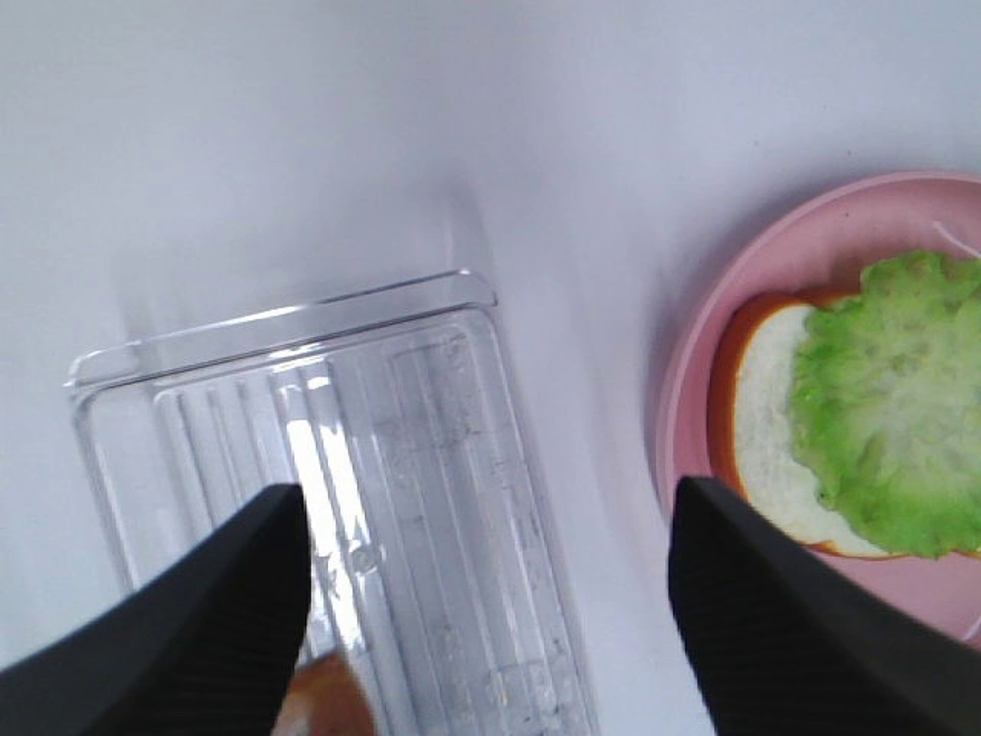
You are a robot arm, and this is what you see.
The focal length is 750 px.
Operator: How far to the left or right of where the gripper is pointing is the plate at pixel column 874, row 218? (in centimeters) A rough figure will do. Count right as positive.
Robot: 15
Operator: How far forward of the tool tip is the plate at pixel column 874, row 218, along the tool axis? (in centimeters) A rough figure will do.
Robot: 19
